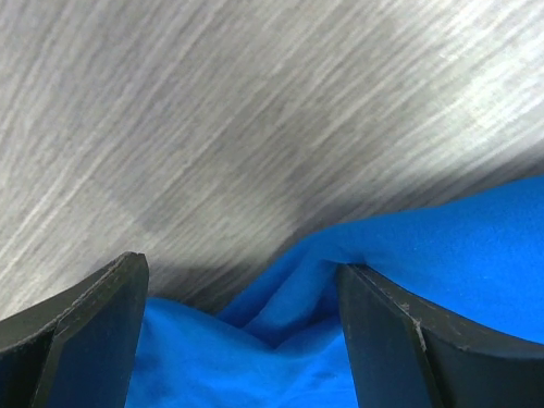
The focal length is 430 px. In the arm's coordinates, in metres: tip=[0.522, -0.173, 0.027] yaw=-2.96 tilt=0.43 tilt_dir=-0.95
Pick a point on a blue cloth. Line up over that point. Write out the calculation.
Blue cloth: pixel (245, 385)
Spot straight below the gripper: (246, 244)
Offset right in the picture ≈ 0.002 m
Offset up in the picture ≈ -0.055 m
Picture right, in the arm's axes = (cos(yaw), sin(yaw)) = (cos(-2.96), sin(-2.96)) = (-0.984, -0.181)
Picture up, in the arm's axes = (-sin(yaw), cos(yaw)) = (0.181, -0.984)
Move = offset right × picture right + offset up × picture up = 0.002 × (-0.984, -0.181) + (-0.055) × (0.181, -0.984) = (-0.012, 0.054) m
Target = tip + move = (0.522, -0.173) + (-0.012, 0.054) = (0.510, -0.119) m
Distance to move = √((-0.012)² + 0.054²) = 0.055 m
Lined up already (within 0.02 m)? 0.055 ≥ 0.02, so no
